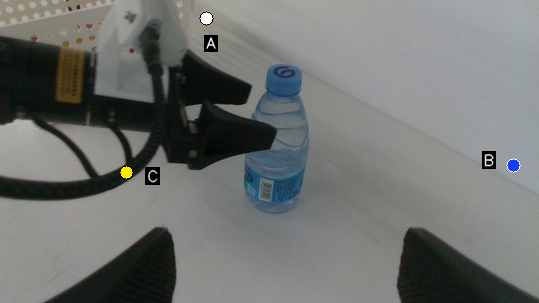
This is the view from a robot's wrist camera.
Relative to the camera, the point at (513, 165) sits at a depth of 48.6cm.
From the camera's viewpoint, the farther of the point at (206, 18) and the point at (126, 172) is the point at (206, 18).
